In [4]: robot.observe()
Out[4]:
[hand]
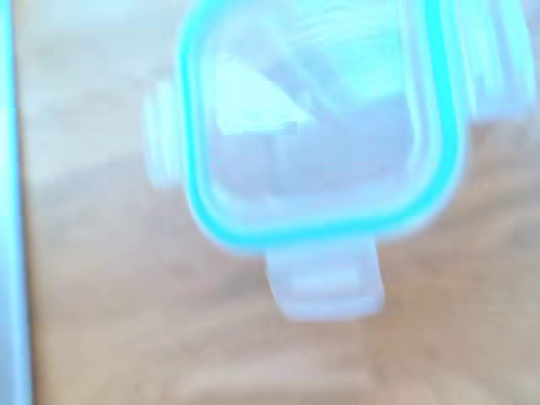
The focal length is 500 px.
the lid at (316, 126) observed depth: 28.7 cm.
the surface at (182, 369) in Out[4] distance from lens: 30.7 cm.
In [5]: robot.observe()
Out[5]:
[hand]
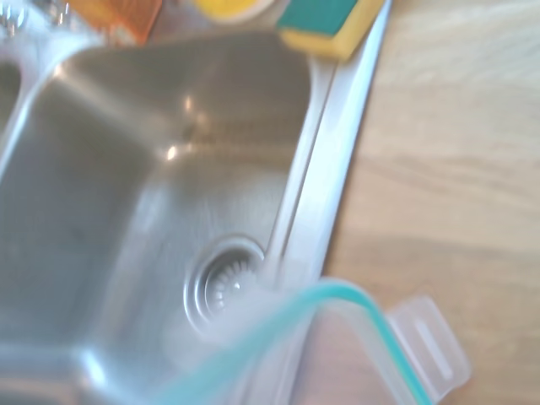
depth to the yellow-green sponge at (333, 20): 33.2 cm.
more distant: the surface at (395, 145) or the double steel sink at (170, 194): The double steel sink at (170, 194).
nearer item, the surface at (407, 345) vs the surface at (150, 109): The surface at (407, 345).
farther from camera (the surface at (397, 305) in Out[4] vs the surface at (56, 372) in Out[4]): The surface at (56, 372) in Out[4].
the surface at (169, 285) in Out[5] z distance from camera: 56.0 cm.
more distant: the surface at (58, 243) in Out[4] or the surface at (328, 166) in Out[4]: The surface at (58, 243) in Out[4].
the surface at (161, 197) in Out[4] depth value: 32.8 cm.
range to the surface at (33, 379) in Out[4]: 35.5 cm.
